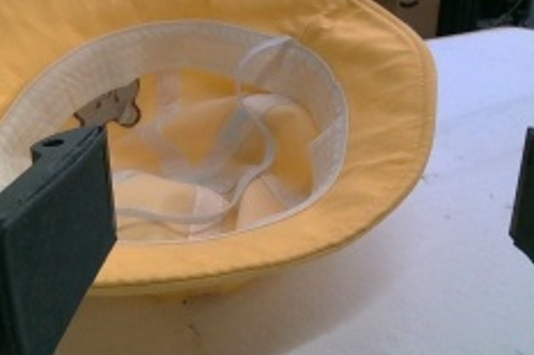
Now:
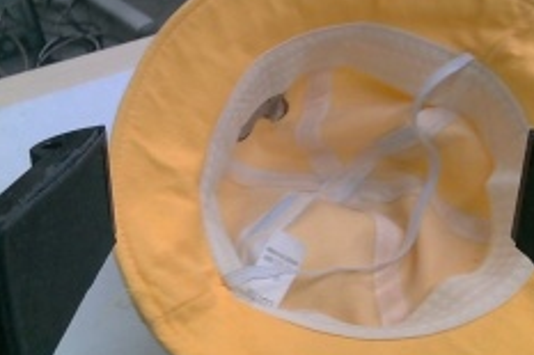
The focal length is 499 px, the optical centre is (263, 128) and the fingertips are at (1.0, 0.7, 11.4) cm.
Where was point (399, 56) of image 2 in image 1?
[233, 48]
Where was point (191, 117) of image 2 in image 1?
[2, 68]
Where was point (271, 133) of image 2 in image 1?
[124, 138]
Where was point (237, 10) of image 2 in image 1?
out of view
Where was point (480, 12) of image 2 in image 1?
[297, 2]
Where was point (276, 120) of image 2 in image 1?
[128, 125]
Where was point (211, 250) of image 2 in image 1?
out of view
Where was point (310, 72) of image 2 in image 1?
[156, 73]
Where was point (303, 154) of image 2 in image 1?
[155, 158]
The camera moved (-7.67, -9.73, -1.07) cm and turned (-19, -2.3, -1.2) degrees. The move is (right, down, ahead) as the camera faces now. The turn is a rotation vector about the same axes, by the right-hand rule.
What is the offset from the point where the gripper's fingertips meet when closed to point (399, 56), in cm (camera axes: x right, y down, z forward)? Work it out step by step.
Match in image 1: (233, 48)
Lens distortion: small
Without the rotation = (233, 48) rotated by (19, 2.3, 1.2) degrees = (255, -139)
Disparity in y = -139 - 56 = -195 px
Pixels from centre = -139 - 128 = -267 px
Depth = (focal length · move down - pixels from centre · move ahead) / disparity = (499 · (-9.73) - (-267) · (-1.07)) / (-195) = (-4855.27 - 285.69) / (-195) = -5140.96 / (-195) = 26.4 cm
Right of the camera = (x - centre x) · depth / focal length = (399 - 263) · 26.4 / 499 = 7.2 cm
Down from the camera = (y - centre y) · depth / focal length = (56 - 128) · 26.4 / 499 = -3.8 cm
From the fingertips = (right, down, depth) - fingertips = (7.2, -3.8, 26.4) - (1.0, 0.7, 11.4) = (6.2, -4.5, 15.0) cm
Would the fingertips close on that exact spot? no
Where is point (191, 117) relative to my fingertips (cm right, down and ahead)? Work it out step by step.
Match in image 1: (2, 68)
Lens distortion: small
Without the rotation = (2, 68) rotated by (19, 2.3, 1.2) degrees = (5, -116)
Disparity in y = -116 - 117 = -233 px
Pixels from centre = -116 - 128 = -244 px
Depth = (focal length · move down - pixels from centre · move ahead) / disparity = (499 · (-9.73) - (-244) · (-1.07)) / (-233) = (-4855.27 - 261.08) / (-233) = -5116.35 / (-233) = 22.0 cm
Right of the camera = (x - centre x) · depth / focal length = (191 - 263) · 22.0 / 499 = -3.2 cm
Down from the camera = (y - centre y) · depth / focal length = (117 - 128) · 22.0 / 499 = -0.5 cm
From the fingertips = (right, down, depth) - fingertips = (-3.2, -0.5, 22.0) - (1.0, 0.7, 11.4) = (-4.2, -1.2, 10.6) cm
Would the fingertips close on that exact spot? no
